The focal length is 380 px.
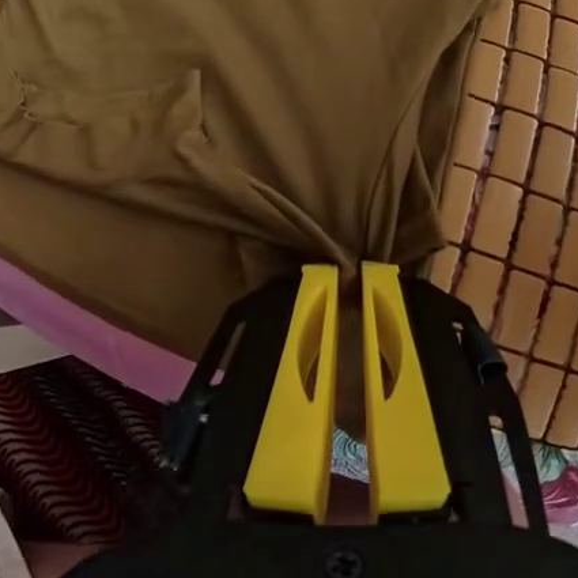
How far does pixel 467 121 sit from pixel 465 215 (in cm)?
4.5

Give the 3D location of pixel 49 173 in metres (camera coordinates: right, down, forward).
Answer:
(-0.140, -0.063, 0.192)

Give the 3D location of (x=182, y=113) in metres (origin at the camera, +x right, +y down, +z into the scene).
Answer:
(-0.055, -0.085, 0.174)

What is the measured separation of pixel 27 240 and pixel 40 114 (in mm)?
77

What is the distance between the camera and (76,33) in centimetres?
19.3

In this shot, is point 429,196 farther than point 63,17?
No

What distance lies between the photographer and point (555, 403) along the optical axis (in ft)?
0.467

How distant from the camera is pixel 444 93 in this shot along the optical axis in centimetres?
14.9

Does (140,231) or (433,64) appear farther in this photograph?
(140,231)

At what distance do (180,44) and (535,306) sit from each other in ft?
0.727

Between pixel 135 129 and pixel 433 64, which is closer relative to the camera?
pixel 433 64

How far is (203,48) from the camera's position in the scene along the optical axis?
6.75 inches

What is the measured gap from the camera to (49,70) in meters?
0.198

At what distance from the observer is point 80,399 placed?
395mm

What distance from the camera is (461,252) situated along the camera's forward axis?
153 millimetres

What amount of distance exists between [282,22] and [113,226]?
0.442ft

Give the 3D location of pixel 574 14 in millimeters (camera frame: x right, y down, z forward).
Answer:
(149, -149, 132)

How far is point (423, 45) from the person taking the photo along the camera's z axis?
14.6 cm

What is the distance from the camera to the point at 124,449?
14.82 inches

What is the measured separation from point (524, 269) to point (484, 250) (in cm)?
2.1

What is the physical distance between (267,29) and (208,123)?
0.057m
